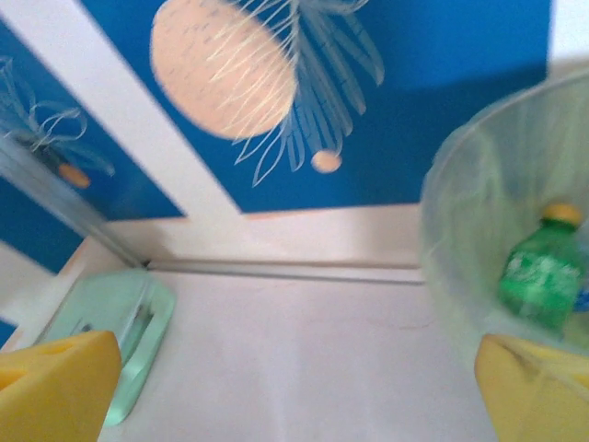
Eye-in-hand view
> What's the depth to the point at x=473, y=119?
[1] 29.4cm
[2] 61.7cm
[3] 14.0cm
[4] 129.2cm
1
> how far away is the point at x=316, y=33 from the camera in this shot
[1] 32.7cm
[2] 21.3cm
1
> By how much does the camera's distance to the point at x=363, y=270 exceed its distance to the point at x=246, y=42?
[1] 14.0cm
[2] 23.6cm
2
> The point at x=420, y=53 and the point at x=101, y=34: which is further from the camera?
[1] the point at x=420, y=53
[2] the point at x=101, y=34
2
